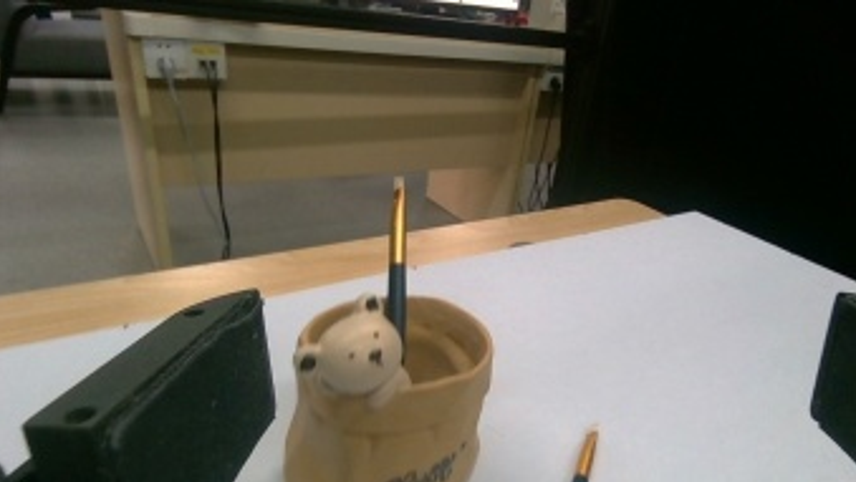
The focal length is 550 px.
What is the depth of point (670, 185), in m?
1.302
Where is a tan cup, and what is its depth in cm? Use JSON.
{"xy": [380, 463], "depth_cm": 20.1}
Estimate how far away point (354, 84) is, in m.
1.517
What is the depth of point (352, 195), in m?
2.411
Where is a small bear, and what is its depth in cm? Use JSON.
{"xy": [352, 362], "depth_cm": 17.3}
